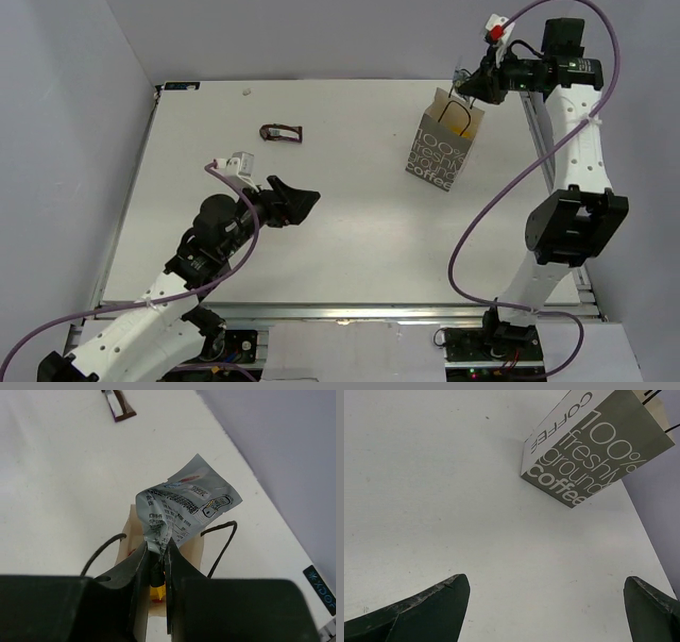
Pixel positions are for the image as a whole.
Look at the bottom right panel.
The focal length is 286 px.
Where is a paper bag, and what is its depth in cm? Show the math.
Location: (593, 453)
Edges: (522, 477), (655, 393)
Apparent size = √((655 − 522)² + (477 − 393)²) = 157 px
Actual size ≈ 24.3 cm
Depth = focal length × actual size ÷ apparent size = 286 × 24.3 ÷ 157 = 44.3 cm
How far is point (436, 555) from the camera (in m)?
0.346
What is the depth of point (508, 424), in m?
0.532
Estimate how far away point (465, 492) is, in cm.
41.0
